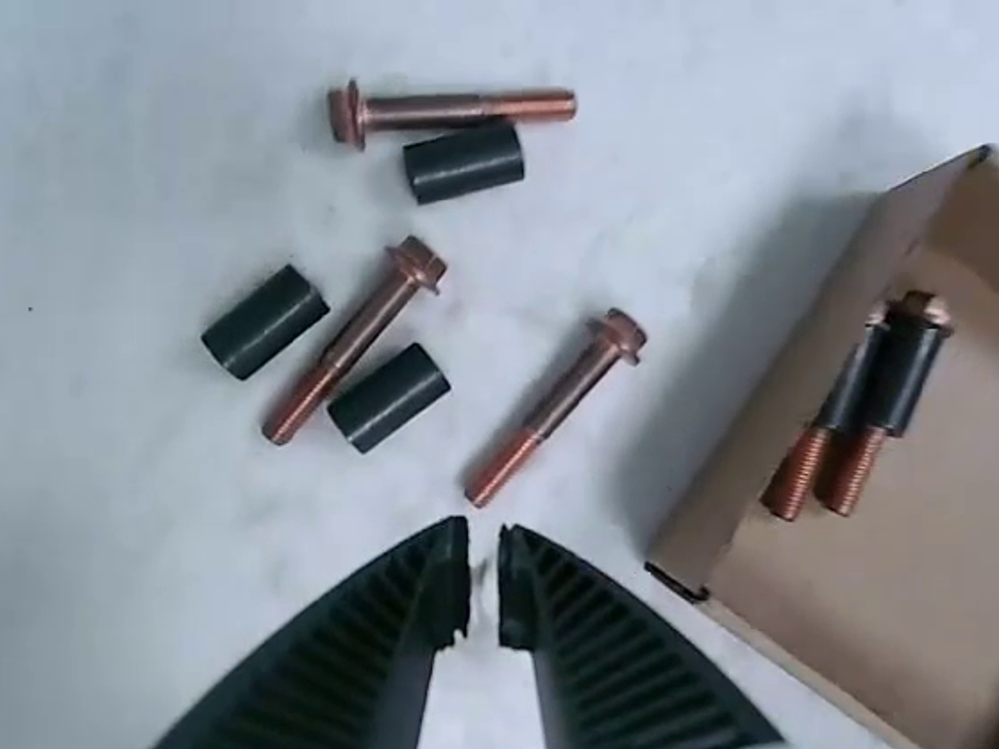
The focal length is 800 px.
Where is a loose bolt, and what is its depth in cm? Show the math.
Pixel: (556, 408)
Endpoints: (472, 475), (634, 322)
Span in the image = √((634 − 472)² + (475 − 322)²) = 223 px
Physical span ≈ 6.9 cm
Depth = focal length × physical span / span in the image = 800 × 6.9 / 223 = 24.8 cm
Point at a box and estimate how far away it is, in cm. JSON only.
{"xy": [880, 610], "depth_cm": 26.4}
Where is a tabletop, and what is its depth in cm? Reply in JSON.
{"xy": [113, 538], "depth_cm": 24.0}
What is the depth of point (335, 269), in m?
0.248
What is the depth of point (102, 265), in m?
0.241
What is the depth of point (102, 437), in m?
0.240
